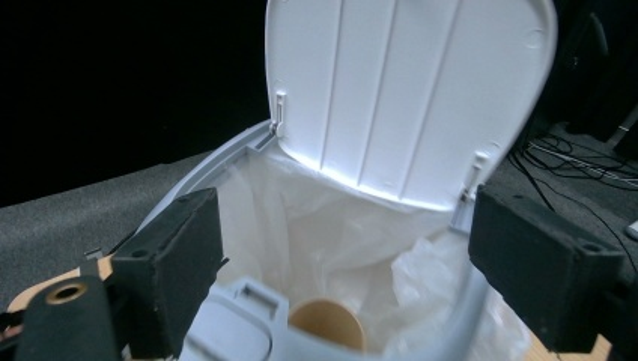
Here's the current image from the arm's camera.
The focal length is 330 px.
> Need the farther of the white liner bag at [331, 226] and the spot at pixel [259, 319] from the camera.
white liner bag at [331, 226]
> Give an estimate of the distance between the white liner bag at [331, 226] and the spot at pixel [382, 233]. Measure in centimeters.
5
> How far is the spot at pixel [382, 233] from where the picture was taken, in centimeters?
25
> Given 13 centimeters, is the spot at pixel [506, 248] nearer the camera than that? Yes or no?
yes
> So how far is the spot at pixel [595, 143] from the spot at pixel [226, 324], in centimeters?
227
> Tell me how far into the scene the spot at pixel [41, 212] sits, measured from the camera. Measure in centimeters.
127
